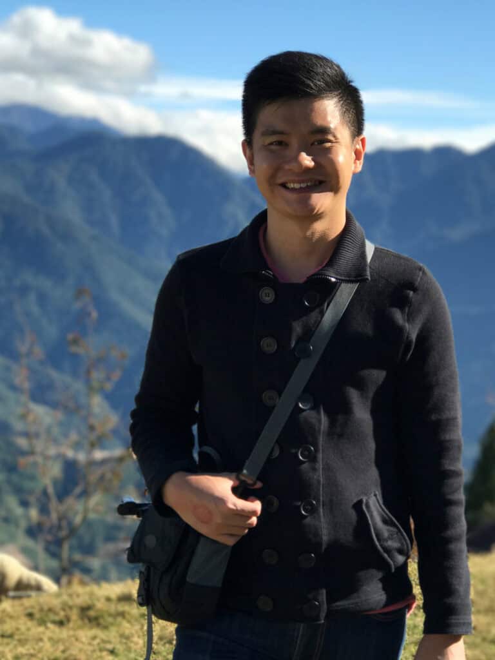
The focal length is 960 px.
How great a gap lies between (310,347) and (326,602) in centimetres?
59

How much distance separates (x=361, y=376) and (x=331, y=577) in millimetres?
470

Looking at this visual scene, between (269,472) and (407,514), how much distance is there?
37 centimetres

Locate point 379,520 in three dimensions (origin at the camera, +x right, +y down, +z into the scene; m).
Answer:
(0.31, 0.44, 2.23)

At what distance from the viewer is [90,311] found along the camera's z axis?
18.9 m

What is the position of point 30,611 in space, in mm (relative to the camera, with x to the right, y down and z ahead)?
(-1399, 1814, 6160)

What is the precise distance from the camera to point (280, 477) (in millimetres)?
2207

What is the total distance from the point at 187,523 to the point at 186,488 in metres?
0.10

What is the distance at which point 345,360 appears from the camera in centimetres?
222

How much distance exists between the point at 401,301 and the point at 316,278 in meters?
0.21

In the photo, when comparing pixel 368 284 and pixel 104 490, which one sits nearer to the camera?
pixel 368 284

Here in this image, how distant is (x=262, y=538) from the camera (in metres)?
2.23

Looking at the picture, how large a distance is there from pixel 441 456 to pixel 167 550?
0.68 m

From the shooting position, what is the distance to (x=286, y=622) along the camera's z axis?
2.20 meters

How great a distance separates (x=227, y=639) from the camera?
2227 millimetres

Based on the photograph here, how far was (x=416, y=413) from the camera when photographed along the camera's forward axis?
223 cm

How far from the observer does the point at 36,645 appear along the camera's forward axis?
207 inches

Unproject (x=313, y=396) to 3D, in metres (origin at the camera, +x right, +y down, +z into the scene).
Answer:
(0.15, 0.15, 2.22)

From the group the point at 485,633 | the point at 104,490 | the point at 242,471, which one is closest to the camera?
the point at 242,471

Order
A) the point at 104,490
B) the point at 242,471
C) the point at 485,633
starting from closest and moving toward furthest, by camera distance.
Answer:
the point at 242,471
the point at 485,633
the point at 104,490

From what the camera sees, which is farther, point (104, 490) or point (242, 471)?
point (104, 490)

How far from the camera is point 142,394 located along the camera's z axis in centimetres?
244

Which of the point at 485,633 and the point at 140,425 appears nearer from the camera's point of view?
the point at 140,425
